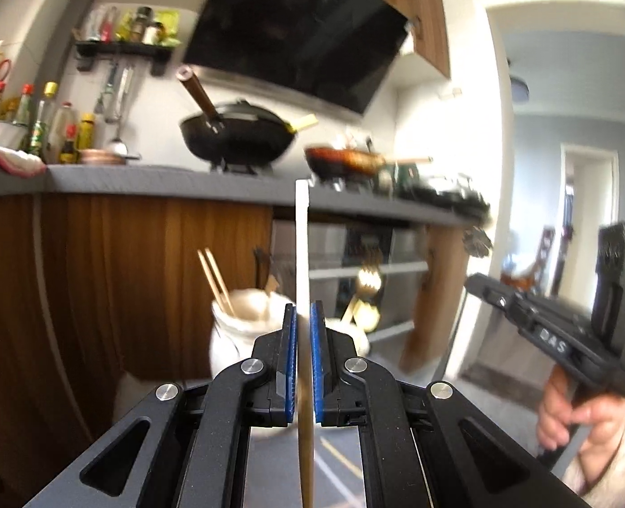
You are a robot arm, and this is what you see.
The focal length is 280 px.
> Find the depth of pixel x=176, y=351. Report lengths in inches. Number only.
19.6
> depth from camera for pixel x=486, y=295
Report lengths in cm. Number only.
18.7
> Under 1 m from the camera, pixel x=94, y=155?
yes
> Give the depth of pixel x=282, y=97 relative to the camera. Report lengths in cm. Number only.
105.1
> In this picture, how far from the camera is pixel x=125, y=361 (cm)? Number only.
43.4
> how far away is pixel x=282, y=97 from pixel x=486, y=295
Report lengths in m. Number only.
1.145
